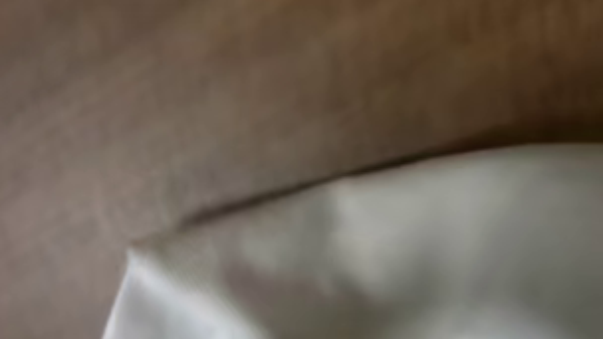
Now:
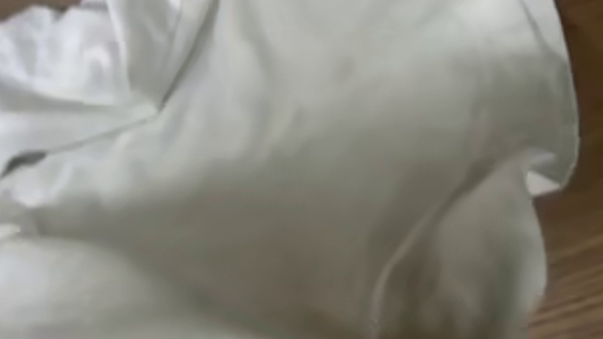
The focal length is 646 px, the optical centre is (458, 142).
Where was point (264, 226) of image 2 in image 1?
out of view
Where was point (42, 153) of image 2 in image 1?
out of view
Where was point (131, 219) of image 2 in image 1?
out of view
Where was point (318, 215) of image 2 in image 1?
out of view
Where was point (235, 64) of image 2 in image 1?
out of view
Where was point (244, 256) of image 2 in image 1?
out of view
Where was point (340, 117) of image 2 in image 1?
out of view
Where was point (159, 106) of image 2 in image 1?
out of view
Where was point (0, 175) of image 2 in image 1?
out of view
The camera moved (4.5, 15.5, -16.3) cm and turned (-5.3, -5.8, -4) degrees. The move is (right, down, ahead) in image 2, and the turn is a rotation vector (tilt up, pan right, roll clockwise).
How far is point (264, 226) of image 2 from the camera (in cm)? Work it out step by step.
Same point in image 1: out of view, so can't triangulate
Depth by eye: about 31.5 cm
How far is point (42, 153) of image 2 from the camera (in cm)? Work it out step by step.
Same point in image 1: out of view, so can't triangulate
Depth by eye: about 34.0 cm
